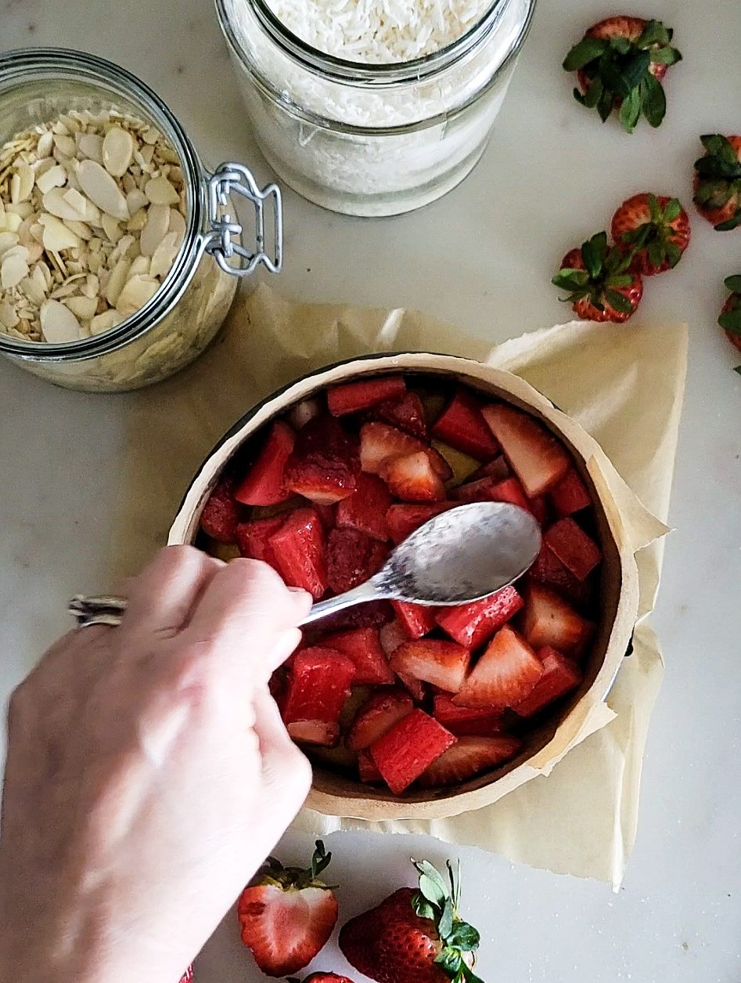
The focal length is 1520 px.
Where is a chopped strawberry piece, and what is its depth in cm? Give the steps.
Pixel: (469, 759)
Edges: (419, 781), (518, 739)
Size in the image = sqrt((518 - 419)^2 + (781 - 739)^2) = 108 px
Physical size: about 4.1 cm
Distance from the camera = focal length * physical size / size in the image = 1520 * 4.1 / 108 = 57.7 cm
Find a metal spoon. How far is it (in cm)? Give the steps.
Pixel: (418, 564)
Edges: (80, 623), (540, 540)
Size in the image = sqrt((540 - 80)^2 + (623 - 540)^2) = 467 px
Physical size: about 17.6 cm
Distance from the camera = focal length * physical size / size in the image = 1520 * 17.6 / 467 = 57.3 cm
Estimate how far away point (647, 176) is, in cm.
62.9
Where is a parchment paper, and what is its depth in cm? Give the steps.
Pixel: (577, 385)
Edges: (248, 297), (645, 729)
Size in the image = sqrt((645 - 248)^2 + (729 - 297)^2) = 587 px
Physical size: about 23.2 cm
Distance from the camera = focal length * physical size / size in the image = 1520 * 23.2 / 587 = 60.1 cm
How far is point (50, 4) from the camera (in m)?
0.632
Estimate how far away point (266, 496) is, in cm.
57.9
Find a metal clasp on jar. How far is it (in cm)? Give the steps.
Pixel: (234, 228)
Edges: (231, 163), (251, 272)
Size in the image = sqrt((251 - 231)^2 + (272 - 163)^2) = 111 px
Physical size: about 3.9 cm
Distance from the camera = focal length * physical size / size in the image = 1520 * 3.9 / 111 = 53.4 cm
